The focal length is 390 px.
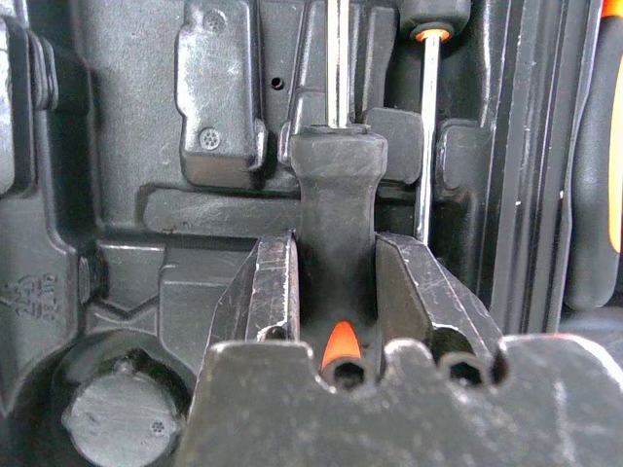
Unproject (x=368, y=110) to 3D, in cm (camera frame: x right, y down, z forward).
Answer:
(1.6, -3.2, 9.9)

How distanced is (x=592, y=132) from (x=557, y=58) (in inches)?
0.89

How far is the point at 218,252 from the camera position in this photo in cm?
10.4

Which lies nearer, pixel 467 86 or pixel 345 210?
pixel 345 210

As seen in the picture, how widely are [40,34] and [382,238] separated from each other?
0.097m

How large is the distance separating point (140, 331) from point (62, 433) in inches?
1.66

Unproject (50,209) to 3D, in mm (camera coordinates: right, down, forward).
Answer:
(-64, -6, 94)

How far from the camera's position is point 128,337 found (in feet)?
0.363

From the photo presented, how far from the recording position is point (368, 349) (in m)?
0.091

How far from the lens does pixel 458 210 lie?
0.347ft

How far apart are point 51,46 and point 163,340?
7.8 cm

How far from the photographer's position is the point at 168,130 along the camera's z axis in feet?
0.347

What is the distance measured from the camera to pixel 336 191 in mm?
84

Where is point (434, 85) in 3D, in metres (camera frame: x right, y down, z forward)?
(0.035, -0.040, 0.104)

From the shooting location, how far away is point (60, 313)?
0.097 metres

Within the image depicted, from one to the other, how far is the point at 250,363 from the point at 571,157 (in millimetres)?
100

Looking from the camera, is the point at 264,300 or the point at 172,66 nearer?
the point at 264,300

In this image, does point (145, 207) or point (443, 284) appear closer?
point (443, 284)

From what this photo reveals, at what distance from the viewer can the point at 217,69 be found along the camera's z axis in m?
0.093

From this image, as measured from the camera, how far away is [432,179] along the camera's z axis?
10.6 cm
